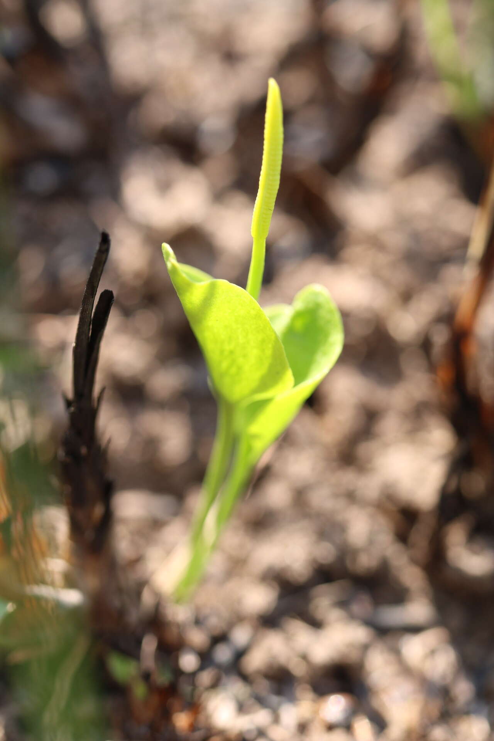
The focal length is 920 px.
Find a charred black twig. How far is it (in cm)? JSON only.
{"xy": [83, 421], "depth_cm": 9.4}
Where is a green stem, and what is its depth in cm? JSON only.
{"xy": [220, 521], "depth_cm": 11.5}
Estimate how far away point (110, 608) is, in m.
0.11
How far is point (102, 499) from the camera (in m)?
0.10
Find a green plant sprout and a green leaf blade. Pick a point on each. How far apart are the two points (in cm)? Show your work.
Green plant sprout: pixel (252, 361), depth: about 9.5 cm
Green leaf blade: pixel (305, 363), depth: about 10.2 cm
Gap in the image plane: about 0.6 cm
Depth gap = 10.2 - 9.5 = 0.7 cm
Total distance = sqrt(gap in the image plane^2 + depth gap^2) = sqrt(0.6^2 + 0.7^2) = 0.9 cm
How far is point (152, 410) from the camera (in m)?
0.16
